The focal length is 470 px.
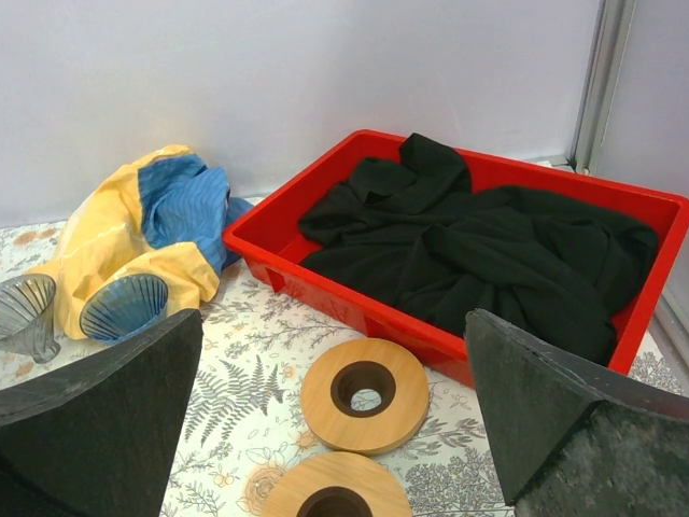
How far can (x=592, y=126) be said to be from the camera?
683 millimetres

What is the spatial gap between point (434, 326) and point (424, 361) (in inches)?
2.08

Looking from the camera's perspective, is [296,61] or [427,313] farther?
[296,61]

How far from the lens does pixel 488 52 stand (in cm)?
63.8

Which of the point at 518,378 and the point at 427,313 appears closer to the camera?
the point at 518,378

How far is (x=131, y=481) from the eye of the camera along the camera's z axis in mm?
98

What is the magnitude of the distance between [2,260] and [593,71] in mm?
937

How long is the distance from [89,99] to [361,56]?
405 mm

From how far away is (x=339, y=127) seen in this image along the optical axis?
71.2cm

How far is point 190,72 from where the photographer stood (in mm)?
657

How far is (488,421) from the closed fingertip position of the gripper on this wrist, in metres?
0.054

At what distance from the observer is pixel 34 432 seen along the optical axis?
0.219ft

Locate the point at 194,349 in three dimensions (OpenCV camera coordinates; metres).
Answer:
(-0.046, 0.028, 0.142)

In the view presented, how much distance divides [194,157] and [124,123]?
15.5 centimetres

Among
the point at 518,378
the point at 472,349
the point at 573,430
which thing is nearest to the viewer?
the point at 573,430

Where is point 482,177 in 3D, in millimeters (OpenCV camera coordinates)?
(177, -104, 602)

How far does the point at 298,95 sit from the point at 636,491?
2.229 ft

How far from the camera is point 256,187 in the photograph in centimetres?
78.4

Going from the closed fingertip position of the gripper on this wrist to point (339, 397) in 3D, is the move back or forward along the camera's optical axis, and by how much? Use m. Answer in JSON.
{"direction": "forward", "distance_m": 0.280}

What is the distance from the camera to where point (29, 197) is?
79.6cm

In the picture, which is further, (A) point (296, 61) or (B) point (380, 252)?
(A) point (296, 61)

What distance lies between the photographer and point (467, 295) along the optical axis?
434 millimetres

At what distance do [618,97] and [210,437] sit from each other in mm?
653

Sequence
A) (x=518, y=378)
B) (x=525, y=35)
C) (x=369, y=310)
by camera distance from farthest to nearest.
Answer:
(x=525, y=35) > (x=369, y=310) > (x=518, y=378)

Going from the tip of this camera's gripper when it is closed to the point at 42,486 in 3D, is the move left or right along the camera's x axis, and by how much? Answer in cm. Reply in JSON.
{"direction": "left", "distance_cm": 4.2}

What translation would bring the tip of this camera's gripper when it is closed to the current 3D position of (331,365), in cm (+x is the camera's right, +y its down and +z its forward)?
(-1.0, 8.5, 30.8)

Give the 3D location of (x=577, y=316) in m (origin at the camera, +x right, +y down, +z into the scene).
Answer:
(0.202, 0.050, 0.407)
